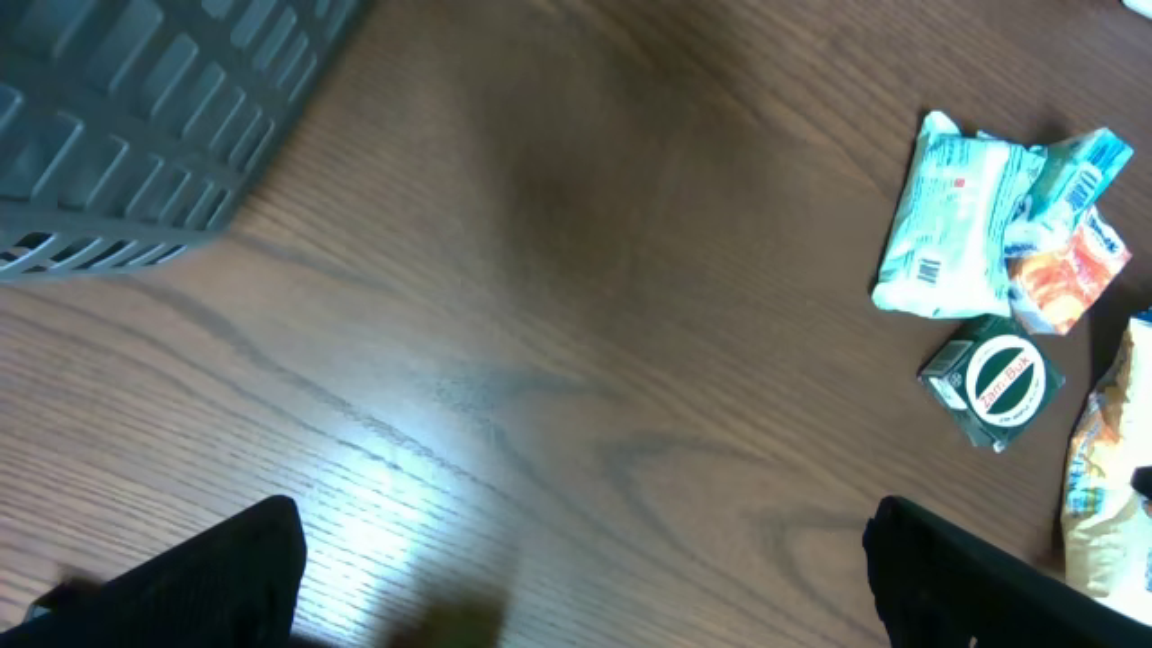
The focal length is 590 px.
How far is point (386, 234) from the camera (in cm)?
32.1
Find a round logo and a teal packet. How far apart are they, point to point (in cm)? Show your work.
Round logo: at (1005, 368), depth ≈ 35.4 cm
Teal packet: at (1089, 159), depth ≈ 33.1 cm
Offset in the image plane ≈ 12.5 cm
Depth offset = 35.4 - 33.1 = 2.3 cm
Distance = √(offset in the image plane² + depth offset²) = √(12.5² + 2.3²) = 12.7 cm
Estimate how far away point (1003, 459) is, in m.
0.38
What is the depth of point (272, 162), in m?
0.31
